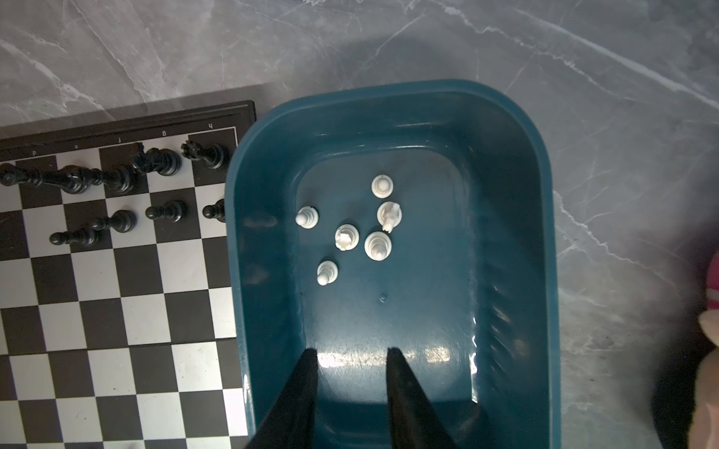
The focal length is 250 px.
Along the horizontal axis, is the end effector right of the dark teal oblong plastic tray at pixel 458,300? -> No
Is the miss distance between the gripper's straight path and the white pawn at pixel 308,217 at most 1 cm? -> No
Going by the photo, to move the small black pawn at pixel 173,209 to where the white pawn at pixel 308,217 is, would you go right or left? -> Right
